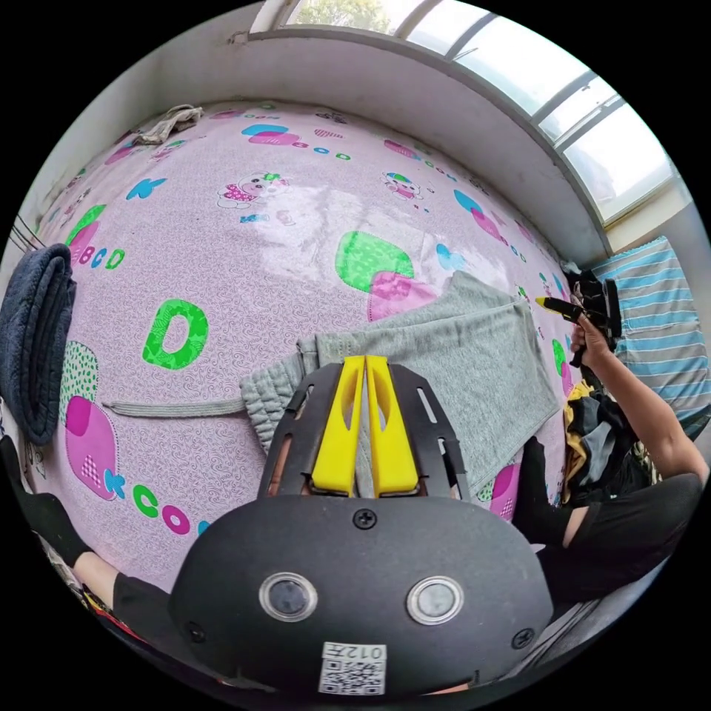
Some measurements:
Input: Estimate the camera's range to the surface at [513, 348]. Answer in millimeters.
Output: 326 mm
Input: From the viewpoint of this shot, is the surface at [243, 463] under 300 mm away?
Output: yes
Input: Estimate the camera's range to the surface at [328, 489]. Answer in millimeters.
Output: 61 mm
